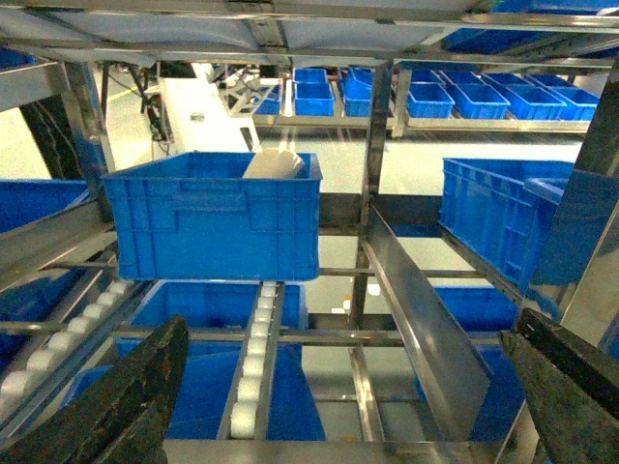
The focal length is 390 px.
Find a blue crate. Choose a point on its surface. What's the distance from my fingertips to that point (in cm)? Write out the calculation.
Where the fingertips would meet: at (352, 331), depth ~ 10.0 cm
Blue crate: at (194, 221), depth ~ 57.7 cm
Ahead = object depth - fingertip depth = 57.7 - 10.0 = 47.7 cm
Right of the fingertips ~ -19.0 cm
Down from the fingertips ~ -5.4 cm
Straight-line distance = sqrt(ahead**2 + right**2 + down**2) = sqrt(47.7**2 + (-19.0)**2 + (-5.4)**2) = 51.6 cm
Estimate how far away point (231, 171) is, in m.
0.935
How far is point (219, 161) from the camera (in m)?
0.933
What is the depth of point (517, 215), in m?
0.609
